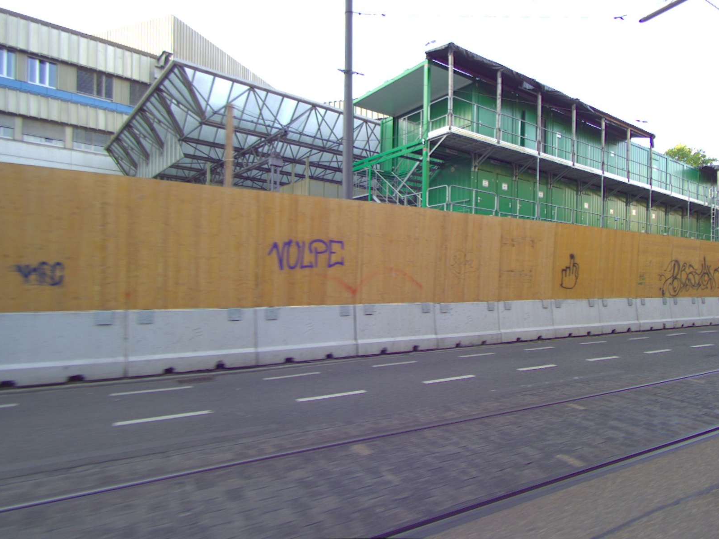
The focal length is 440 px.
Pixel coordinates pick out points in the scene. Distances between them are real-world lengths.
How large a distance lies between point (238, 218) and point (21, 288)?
126 inches

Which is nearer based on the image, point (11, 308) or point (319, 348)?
point (11, 308)

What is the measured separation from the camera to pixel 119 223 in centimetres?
695

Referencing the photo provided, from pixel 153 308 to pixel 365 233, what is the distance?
406cm

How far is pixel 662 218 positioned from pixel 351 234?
25.5 metres

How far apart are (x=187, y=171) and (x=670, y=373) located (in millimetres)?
29111

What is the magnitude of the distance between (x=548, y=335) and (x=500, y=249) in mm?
2748

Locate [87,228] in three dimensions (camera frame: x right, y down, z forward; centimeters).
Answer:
(-405, -58, 677)

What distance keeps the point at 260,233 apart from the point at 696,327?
14.0 metres

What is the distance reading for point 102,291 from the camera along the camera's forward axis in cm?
690

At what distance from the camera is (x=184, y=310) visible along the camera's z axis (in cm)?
743

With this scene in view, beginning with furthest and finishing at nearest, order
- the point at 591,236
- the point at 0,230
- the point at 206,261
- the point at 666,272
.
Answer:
the point at 666,272 > the point at 591,236 > the point at 206,261 > the point at 0,230

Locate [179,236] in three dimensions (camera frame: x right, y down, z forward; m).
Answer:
(-2.92, -0.52, 7.33)

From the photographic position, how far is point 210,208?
7.57 m

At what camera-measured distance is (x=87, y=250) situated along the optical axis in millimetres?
6786

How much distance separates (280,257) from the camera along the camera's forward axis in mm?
8191

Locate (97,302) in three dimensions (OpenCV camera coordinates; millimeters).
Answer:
(-3976, 477, 6872)

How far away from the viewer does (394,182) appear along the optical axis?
60.3ft

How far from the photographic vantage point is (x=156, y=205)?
718cm

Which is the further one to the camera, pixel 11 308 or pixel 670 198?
pixel 670 198

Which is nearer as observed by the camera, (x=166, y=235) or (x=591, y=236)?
(x=166, y=235)

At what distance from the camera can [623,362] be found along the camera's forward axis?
26.2 feet

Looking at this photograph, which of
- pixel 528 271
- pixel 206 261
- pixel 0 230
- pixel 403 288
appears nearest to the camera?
pixel 0 230
